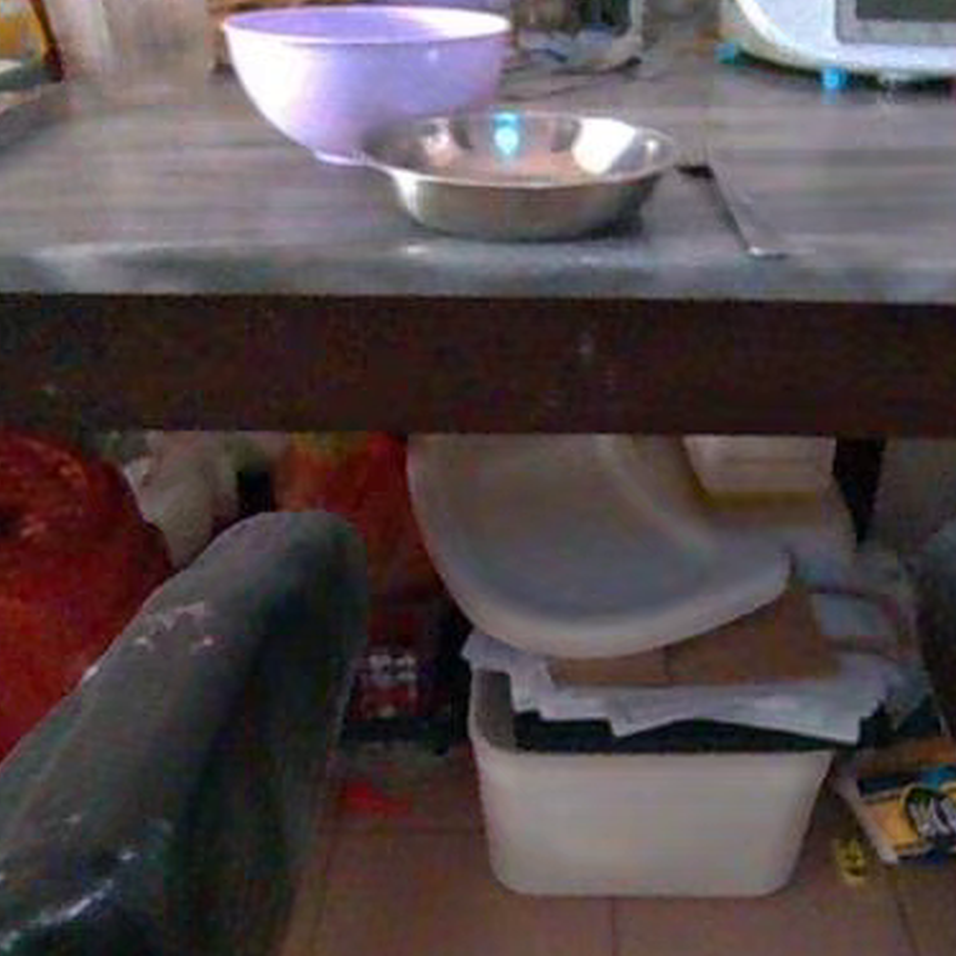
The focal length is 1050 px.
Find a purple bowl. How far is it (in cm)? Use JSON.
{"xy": [363, 72], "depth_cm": 46.5}
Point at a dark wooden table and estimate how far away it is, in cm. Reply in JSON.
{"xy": [521, 360], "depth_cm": 43.3}
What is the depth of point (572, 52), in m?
0.79
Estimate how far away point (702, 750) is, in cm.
83.7
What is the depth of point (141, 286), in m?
0.41
